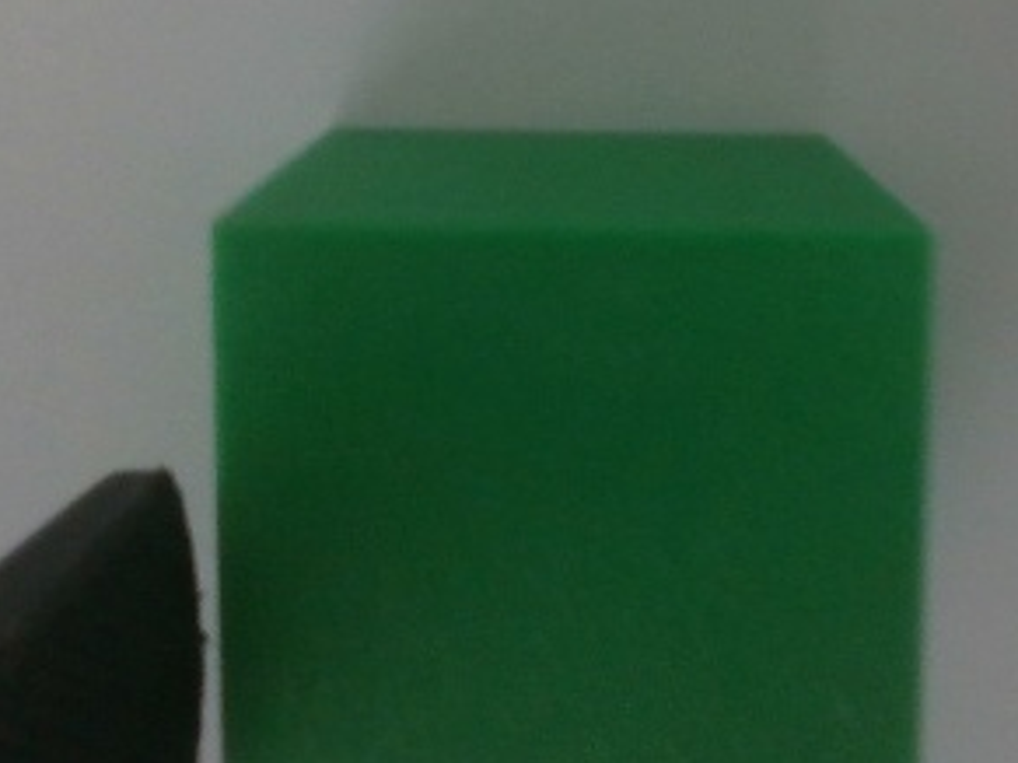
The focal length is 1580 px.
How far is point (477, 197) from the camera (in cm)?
12.4
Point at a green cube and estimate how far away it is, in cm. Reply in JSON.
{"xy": [575, 463], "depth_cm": 11.3}
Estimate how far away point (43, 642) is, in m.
0.092
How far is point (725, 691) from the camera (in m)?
0.115
